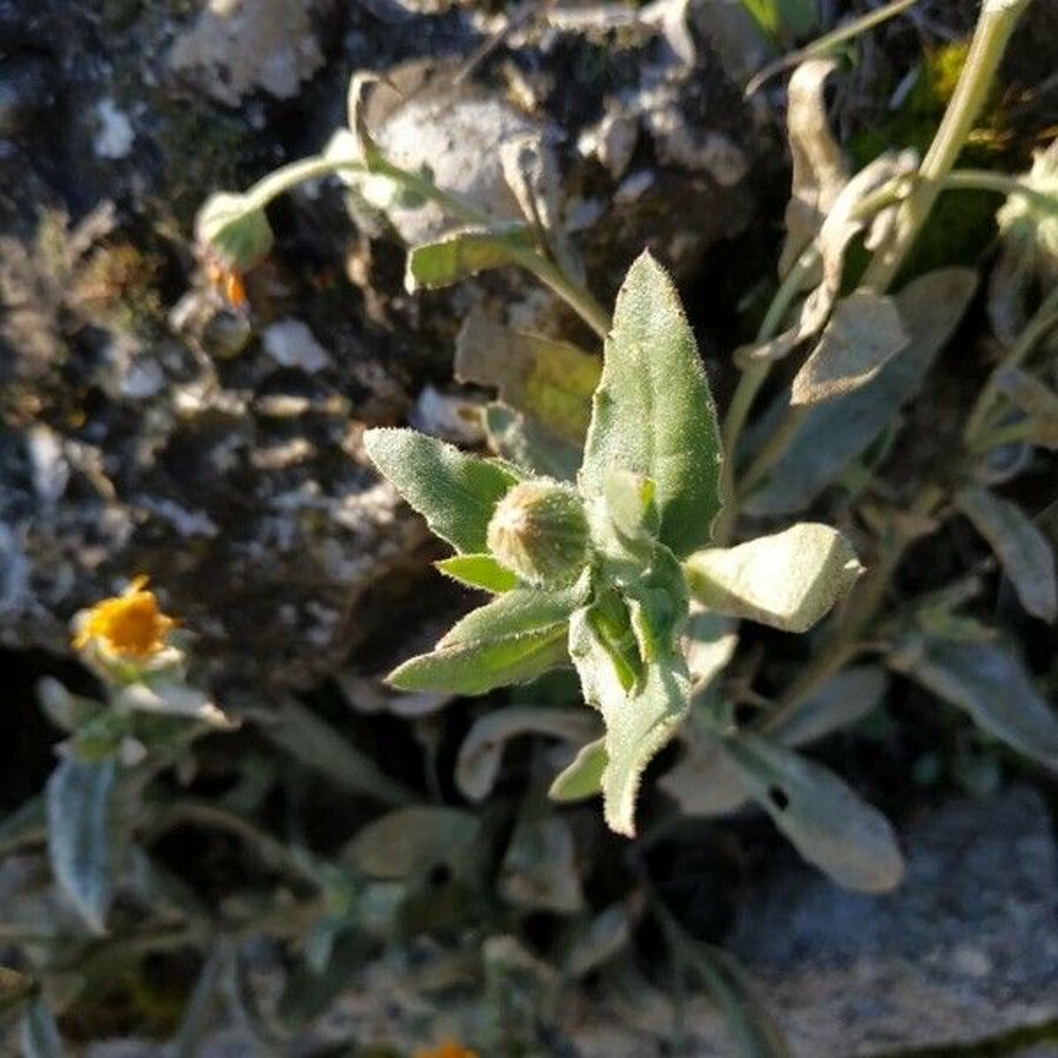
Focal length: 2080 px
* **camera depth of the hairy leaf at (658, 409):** 23.0 cm
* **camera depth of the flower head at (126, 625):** 29.5 cm
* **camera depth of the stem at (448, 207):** 25.8 cm
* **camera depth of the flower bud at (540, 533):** 21.7 cm
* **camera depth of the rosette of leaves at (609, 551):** 22.7 cm
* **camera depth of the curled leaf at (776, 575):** 21.6 cm
